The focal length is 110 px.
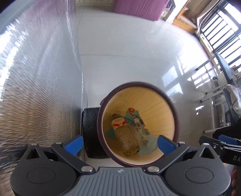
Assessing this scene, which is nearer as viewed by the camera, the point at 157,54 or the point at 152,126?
the point at 152,126

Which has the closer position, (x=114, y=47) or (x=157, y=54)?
(x=114, y=47)

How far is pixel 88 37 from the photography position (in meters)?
0.93

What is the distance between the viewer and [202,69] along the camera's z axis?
128.9cm

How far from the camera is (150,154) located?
341mm

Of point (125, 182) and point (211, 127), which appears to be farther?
point (211, 127)

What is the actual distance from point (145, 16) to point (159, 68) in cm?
98.4

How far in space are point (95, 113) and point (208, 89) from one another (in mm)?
1537

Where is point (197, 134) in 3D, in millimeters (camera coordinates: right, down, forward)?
(793, 261, 945)

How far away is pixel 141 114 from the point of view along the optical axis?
0.50 metres

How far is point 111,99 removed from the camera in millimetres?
304

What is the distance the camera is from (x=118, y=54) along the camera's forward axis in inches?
37.17

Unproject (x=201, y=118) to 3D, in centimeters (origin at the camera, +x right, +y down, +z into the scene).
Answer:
(88.9, 9.7, 101.2)

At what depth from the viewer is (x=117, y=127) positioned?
0.43 m

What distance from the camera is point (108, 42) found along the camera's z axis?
961 millimetres

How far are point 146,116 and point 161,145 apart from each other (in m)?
0.35

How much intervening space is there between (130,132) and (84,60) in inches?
29.43
